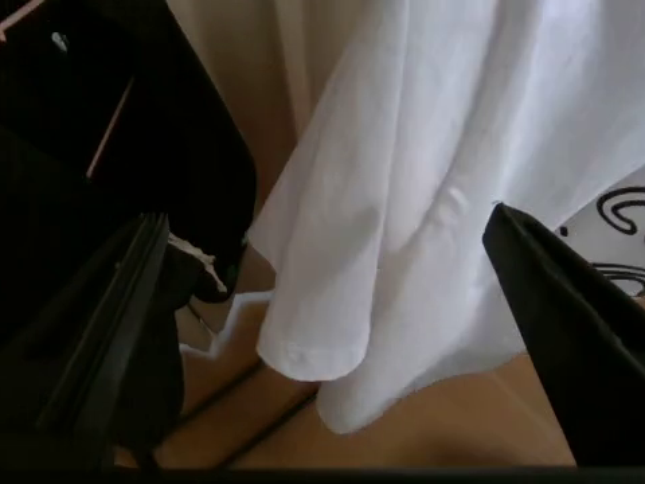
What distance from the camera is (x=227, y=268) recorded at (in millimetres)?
601

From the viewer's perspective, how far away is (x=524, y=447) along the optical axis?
1.093 metres

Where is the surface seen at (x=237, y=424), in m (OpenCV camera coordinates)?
(-0.231, 0.494, 1.156)

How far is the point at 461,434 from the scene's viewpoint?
1.121 m

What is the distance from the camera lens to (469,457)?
3.540 feet

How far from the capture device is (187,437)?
1.145 m

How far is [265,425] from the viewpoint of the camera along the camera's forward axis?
3.771 ft

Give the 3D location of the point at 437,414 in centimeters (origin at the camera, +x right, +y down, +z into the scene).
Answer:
(30.0, 45.4, 115.3)

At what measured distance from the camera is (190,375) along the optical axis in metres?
1.237

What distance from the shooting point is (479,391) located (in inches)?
46.35

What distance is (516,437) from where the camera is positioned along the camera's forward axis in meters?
1.108

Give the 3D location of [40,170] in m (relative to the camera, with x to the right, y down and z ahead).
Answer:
(-0.188, -0.048, 0.277)
